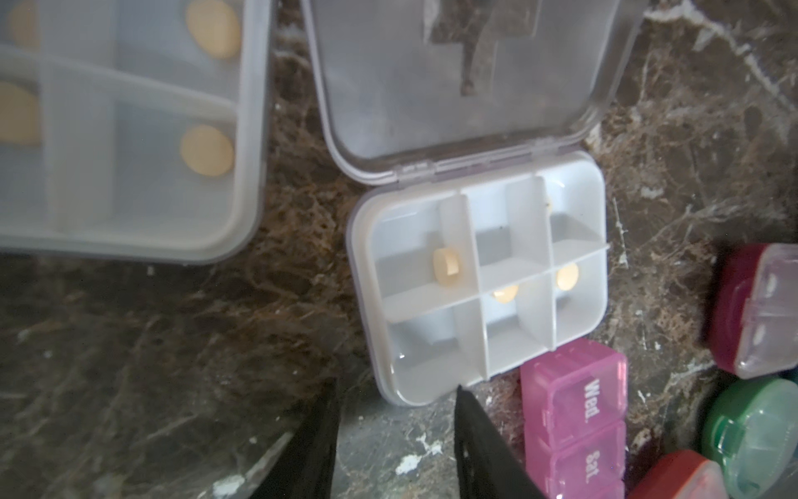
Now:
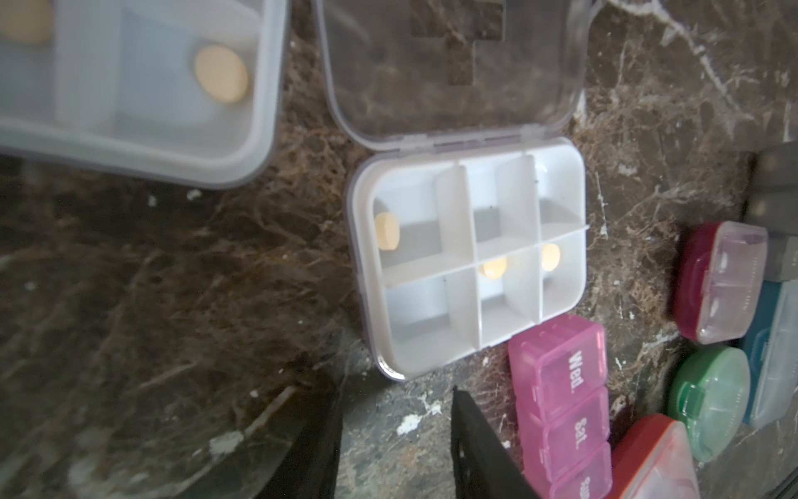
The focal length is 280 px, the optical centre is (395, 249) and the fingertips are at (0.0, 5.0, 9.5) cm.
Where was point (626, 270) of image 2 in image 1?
[650, 298]
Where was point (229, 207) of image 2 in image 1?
[222, 269]
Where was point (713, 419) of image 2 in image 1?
[754, 459]
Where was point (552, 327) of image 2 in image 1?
[569, 350]
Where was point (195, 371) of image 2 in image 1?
[196, 422]
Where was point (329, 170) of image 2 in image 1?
[318, 225]
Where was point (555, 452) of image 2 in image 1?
[562, 483]
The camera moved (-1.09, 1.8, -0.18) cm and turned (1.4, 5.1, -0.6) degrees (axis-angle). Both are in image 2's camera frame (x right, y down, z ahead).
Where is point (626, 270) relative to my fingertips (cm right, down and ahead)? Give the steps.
Same point in image 1: (650, 298)
Lens distortion: small
With the camera's turn undone = (650, 298) rotated by (-1.4, -5.1, 0.6) degrees = (608, 304)
Parallax in y = 304 - 270 = 34 px
Pixels from centre = 304 - 249 = 55 px
Depth = (focal length × move down - pixels from centre × move ahead) / parallax = (280 × 1.8 - 55 × (-0.18)) / 34 = (504 - (-9.9)) / 34 = 513.9 / 34 = 15.1 cm
Right of the camera = (x - centre x) × depth / focal length = (626 - 395) × 15.1 / 280 = 12.5 cm
Down from the camera = (y - centre y) × depth / focal length = (270 - 249) × 15.1 / 280 = 1.1 cm
From the fingertips = (right, down, depth) - fingertips = (12.5, 1.1, 15.1) - (0.0, 5.0, 9.5) = (12.5, -3.9, 5.6) cm
If I closed now, would that point be between the fingertips? no
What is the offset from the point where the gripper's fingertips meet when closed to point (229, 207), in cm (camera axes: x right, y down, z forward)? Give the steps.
Same point in image 1: (222, 269)
Lens distortion: small
With the camera's turn undone = (222, 269) rotated by (-1.4, -5.1, 0.6) degrees = (185, 275)
Parallax in y = 275 - 207 = 68 px
Pixels from centre = 275 - 249 = 26 px
Depth = (focal length × move down - pixels from centre × move ahead) / parallax = (280 × 1.8 - 26 × (-0.18)) / 68 = (504 - (-4.68)) / 68 = 508.68 / 68 = 7.5 cm
Right of the camera = (x - centre x) × depth / focal length = (229 - 395) × 7.5 / 280 = -4.4 cm
Down from the camera = (y - centre y) × depth / focal length = (207 - 249) × 7.5 / 280 = -1.1 cm
From the fingertips = (right, down, depth) - fingertips = (-4.4, -1.1, 7.5) - (0.0, 5.0, 9.5) = (-4.4, -6.1, -2.0) cm
If I closed now, would that point be between the fingertips? no
